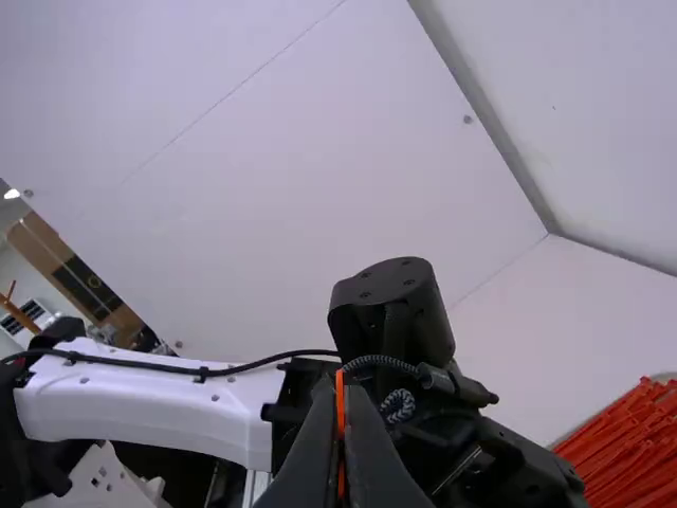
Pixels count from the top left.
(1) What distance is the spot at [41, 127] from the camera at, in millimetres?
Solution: 723
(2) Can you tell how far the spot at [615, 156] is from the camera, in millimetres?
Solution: 579
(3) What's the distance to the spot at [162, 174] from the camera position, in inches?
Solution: 30.1
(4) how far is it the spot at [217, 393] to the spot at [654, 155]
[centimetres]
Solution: 57.5
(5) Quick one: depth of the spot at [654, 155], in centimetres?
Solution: 51.4
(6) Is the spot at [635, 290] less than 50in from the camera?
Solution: Yes
